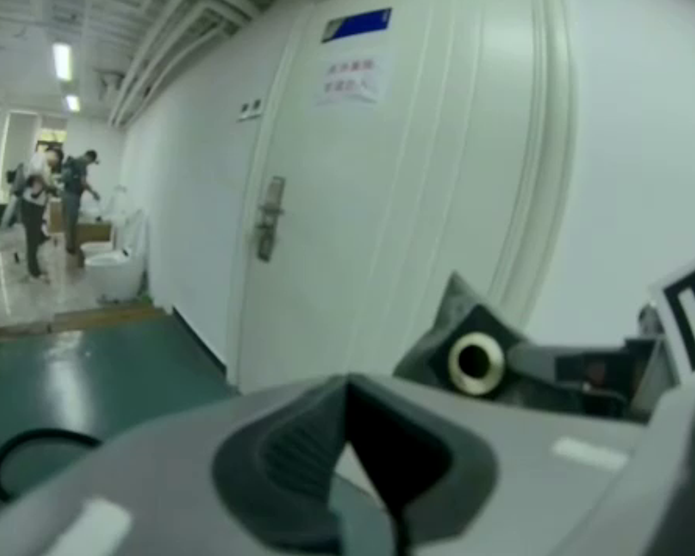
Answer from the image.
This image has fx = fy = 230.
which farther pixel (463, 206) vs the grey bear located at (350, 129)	can't see any grey bear
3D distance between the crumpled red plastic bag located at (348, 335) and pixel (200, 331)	not in the image
the white door located at (389, 203) depth (from camera)	63 centimetres
pixel of the notice	(350, 80)
